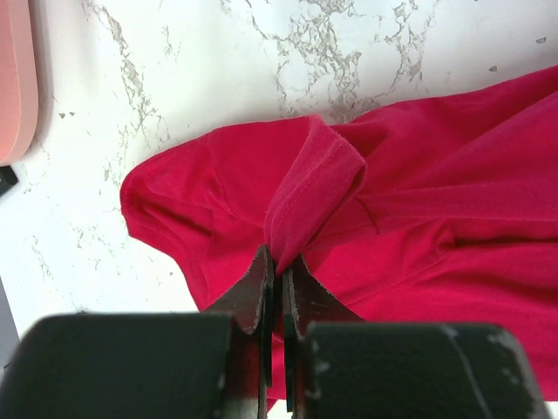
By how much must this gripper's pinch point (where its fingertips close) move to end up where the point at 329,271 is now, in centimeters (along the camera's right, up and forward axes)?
(3.4, -2.4, 9.3)

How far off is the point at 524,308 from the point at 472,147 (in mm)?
103

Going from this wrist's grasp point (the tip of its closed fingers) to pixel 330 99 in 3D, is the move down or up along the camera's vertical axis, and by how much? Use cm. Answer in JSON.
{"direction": "up", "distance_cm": 8.9}

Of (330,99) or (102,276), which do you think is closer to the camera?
(330,99)

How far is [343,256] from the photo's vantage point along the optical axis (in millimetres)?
234

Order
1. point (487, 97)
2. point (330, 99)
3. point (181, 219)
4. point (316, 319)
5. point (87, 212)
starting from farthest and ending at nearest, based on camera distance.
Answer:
point (87, 212) → point (181, 219) → point (330, 99) → point (487, 97) → point (316, 319)

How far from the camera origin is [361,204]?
19.4 centimetres

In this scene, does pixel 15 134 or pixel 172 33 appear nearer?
pixel 172 33

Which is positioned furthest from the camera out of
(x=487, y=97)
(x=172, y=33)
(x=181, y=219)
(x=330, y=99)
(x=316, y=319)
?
(x=181, y=219)

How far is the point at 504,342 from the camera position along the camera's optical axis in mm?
32

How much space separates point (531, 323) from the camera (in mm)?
203

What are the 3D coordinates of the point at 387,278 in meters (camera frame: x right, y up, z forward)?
(0.069, -0.045, 0.227)

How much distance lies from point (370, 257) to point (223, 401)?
0.204 meters

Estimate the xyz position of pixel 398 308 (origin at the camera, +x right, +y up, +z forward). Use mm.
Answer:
(79, -67, 235)

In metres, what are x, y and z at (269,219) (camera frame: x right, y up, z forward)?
(-0.006, -0.003, 0.139)

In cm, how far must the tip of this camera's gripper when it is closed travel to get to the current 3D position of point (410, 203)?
8.5

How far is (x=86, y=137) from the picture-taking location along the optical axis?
306mm

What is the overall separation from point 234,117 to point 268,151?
39 millimetres

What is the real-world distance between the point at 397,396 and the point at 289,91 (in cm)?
21.8

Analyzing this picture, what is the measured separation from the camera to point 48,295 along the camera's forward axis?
0.405m

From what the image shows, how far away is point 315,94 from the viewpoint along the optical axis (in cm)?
22.0

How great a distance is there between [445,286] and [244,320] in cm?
18.1

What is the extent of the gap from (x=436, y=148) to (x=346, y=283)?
10.9 centimetres

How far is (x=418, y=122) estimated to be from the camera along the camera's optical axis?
18.5 centimetres

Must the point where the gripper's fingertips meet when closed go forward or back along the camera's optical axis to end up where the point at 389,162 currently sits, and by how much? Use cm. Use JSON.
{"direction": "forward", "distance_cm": 4.3}

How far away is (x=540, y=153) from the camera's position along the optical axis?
16.9 centimetres
